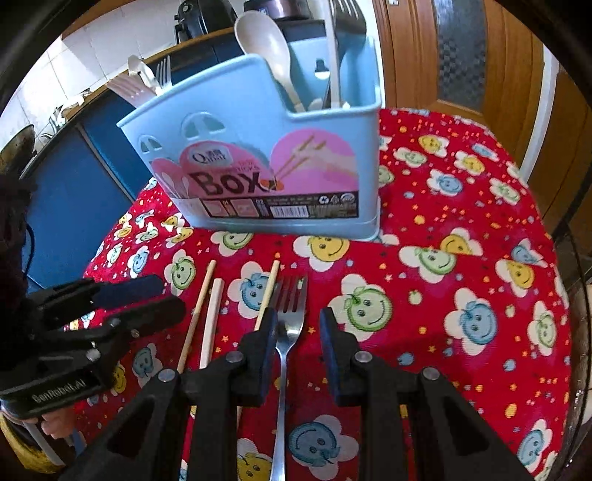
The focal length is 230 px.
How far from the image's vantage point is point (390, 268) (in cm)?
13.5

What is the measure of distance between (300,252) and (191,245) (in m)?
0.100

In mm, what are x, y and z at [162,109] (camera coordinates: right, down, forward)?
(-81, -89, 97)

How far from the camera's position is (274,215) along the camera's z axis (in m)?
0.163

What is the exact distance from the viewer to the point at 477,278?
113mm

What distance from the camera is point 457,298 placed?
0.113 m

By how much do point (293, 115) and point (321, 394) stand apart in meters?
0.148

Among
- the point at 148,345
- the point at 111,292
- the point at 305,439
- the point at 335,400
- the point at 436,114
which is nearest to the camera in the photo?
the point at 335,400

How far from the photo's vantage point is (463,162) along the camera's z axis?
0.619 ft

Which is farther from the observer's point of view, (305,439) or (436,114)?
(436,114)

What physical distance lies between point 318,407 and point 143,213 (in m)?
0.342

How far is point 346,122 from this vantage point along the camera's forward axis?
94 mm

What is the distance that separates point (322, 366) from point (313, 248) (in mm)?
79

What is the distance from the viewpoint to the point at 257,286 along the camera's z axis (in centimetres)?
15.6

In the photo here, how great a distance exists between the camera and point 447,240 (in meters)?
0.149

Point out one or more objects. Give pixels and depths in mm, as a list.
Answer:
- metal fork [291,318]: 134 mm
- white stick [211,326]: 142 mm

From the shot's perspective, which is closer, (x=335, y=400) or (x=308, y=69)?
(x=335, y=400)

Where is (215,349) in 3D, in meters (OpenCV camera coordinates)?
(-0.055, 0.063, 0.138)
